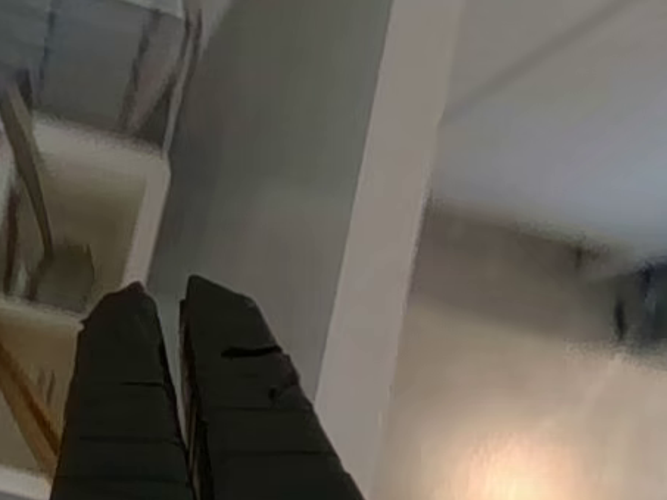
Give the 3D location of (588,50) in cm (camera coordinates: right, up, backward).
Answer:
(14.6, 11.7, -64.7)

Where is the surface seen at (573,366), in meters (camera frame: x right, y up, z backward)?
(0.247, -0.129, -1.103)

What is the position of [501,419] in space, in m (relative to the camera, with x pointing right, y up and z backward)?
(0.170, -0.182, -1.063)

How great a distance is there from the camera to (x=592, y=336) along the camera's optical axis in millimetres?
1112

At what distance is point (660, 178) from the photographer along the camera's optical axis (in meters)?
0.83

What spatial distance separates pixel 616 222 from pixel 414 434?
281mm

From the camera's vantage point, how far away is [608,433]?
1.11 metres

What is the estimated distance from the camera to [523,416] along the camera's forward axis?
1.07 metres

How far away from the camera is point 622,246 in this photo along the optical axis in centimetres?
100.2

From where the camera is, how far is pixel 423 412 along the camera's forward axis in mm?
1032

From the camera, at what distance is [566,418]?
109.3 cm

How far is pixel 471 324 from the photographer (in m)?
1.06

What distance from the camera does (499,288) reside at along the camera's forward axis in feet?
3.53
